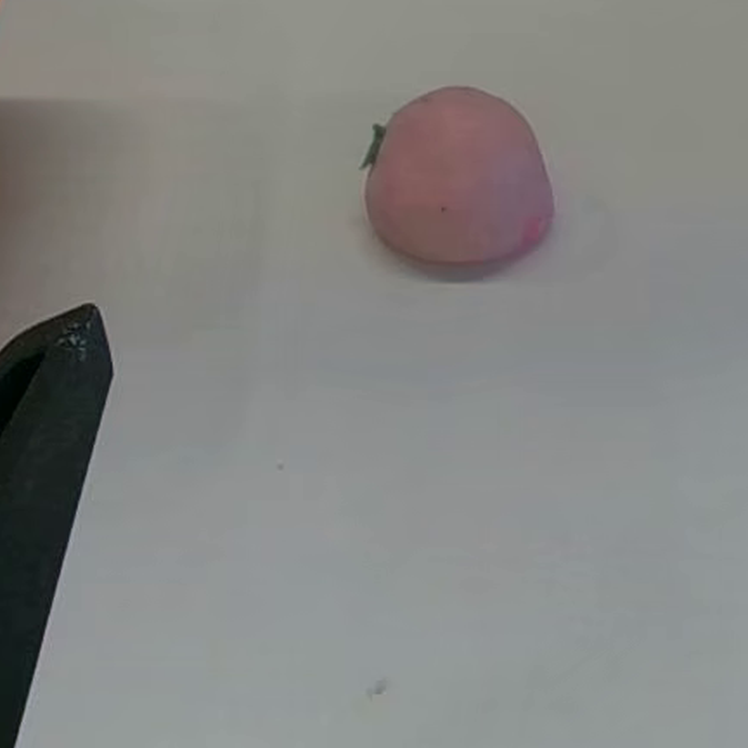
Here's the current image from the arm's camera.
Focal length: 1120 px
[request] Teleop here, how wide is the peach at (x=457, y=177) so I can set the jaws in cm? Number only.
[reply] 6.8
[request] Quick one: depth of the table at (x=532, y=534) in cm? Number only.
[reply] 34.1
